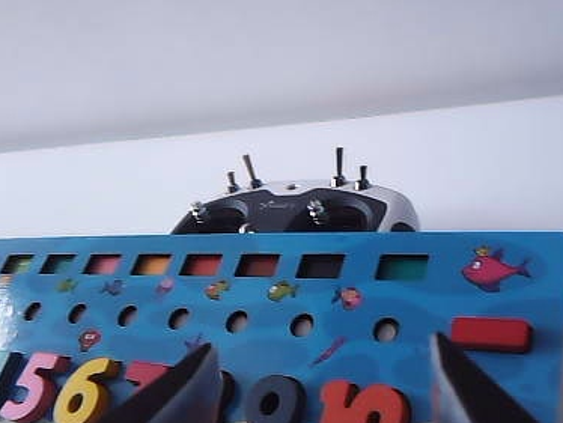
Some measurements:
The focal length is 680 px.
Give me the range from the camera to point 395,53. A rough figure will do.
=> 602 mm
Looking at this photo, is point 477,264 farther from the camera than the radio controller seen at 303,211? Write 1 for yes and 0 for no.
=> 0
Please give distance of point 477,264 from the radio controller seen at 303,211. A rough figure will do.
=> 132 mm
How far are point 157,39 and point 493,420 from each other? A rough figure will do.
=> 652 mm
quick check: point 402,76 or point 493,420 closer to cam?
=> Point 493,420
